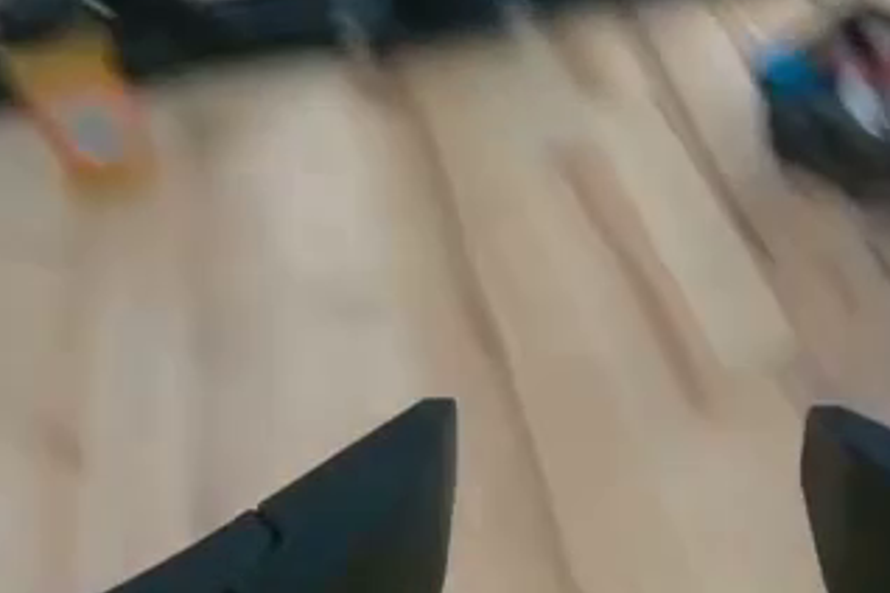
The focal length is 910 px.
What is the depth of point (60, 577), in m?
0.344
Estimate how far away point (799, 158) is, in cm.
49.7
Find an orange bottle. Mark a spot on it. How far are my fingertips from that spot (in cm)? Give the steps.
Where the fingertips would meet: at (653, 433), depth ≈ 10.9 cm
Orange bottle: at (51, 34), depth ≈ 43.2 cm
Forward = object depth - fingertip depth = 43.2 - 10.9 = 32.3 cm
Right of the fingertips ≈ -25.7 cm
Down from the fingertips ≈ -13.6 cm
Distance = sqrt(forward^2 + right^2 + down^2) = sqrt(32.3^2 + (-25.7)^2 + (-13.6)^2) = 43.5 cm
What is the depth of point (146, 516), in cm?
36.2
